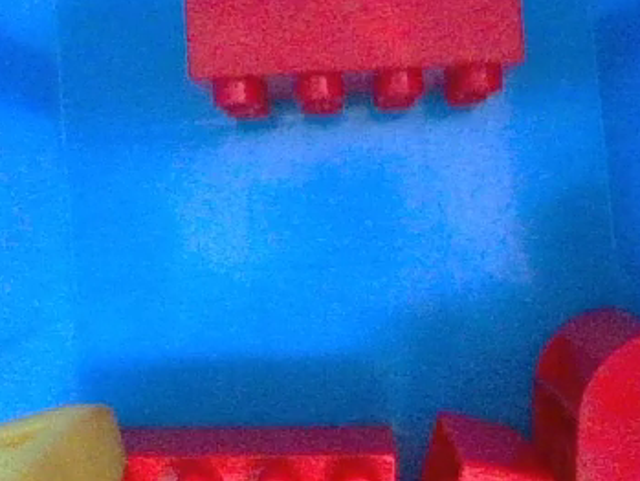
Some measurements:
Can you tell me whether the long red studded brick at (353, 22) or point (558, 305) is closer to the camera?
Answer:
the long red studded brick at (353, 22)
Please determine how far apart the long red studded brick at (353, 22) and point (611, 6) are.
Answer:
about 6 cm
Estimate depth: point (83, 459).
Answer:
about 9 cm
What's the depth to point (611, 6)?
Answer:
about 15 cm
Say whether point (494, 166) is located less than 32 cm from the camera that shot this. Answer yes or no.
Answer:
yes
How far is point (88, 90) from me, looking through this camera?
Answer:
about 17 cm
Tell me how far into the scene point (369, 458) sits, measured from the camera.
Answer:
about 15 cm
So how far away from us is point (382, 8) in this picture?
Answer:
about 13 cm
